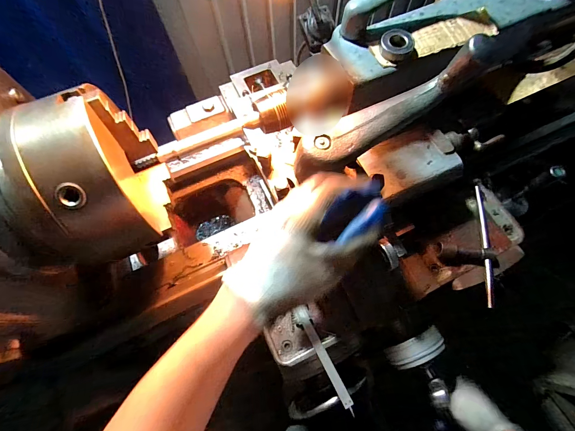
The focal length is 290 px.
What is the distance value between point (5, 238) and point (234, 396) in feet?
3.72

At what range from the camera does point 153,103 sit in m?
1.12

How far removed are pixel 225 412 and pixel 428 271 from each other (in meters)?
1.10

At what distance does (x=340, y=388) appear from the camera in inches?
18.31

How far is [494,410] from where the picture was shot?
46.8cm

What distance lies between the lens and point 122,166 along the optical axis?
0.40 meters

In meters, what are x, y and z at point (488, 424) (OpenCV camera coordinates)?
(0.315, 0.328, 0.447)

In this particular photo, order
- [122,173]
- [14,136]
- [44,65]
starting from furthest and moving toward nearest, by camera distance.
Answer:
[44,65]
[122,173]
[14,136]

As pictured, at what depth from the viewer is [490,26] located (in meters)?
0.47

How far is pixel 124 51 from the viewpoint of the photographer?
0.96 metres

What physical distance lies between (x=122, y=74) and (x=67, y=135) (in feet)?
2.85

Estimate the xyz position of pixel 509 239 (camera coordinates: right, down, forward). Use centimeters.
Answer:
(42.9, 4.7, 55.4)

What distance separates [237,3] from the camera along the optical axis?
1170 mm

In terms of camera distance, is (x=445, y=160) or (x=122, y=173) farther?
(x=445, y=160)

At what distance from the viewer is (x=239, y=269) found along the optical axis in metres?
0.25

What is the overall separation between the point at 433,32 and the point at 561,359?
60.17 inches

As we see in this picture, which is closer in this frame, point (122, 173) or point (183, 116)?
point (122, 173)

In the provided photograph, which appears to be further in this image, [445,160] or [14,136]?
[445,160]

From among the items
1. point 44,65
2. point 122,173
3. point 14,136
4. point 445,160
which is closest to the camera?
point 14,136

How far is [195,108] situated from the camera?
0.67 metres

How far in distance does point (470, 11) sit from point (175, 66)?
982mm

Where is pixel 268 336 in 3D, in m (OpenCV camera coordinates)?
(-0.033, 0.211, 0.497)

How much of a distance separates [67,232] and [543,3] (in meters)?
0.82
